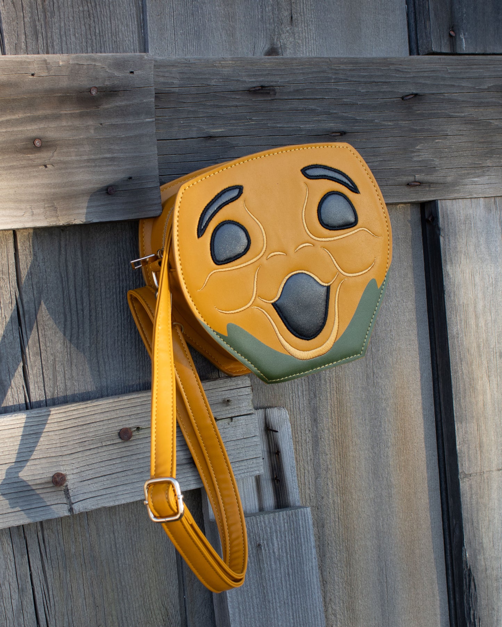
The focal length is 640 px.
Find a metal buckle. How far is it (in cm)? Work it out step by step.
Pixel: (178, 496)
Opposite edges: (157, 477), (172, 521)
Apparent span = √((172 - 157)² + (521 - 477)²) = 46 px
True span ≈ 3.8 cm
Depth = focal length · true span / apparent span = 640 · 3.8 / 46 = 52.9 cm
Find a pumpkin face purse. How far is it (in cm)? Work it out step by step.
Pixel: (250, 309)
Opposite edges: (169, 535), (310, 146)
Apparent span = √((310 - 169)² + (535 - 146)²) = 414 px
True span ≈ 38.4 cm
Depth = focal length · true span / apparent span = 640 · 38.4 / 414 = 59.4 cm
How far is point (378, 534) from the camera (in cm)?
74.6
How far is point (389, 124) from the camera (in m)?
0.71
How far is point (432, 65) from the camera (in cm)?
71.7
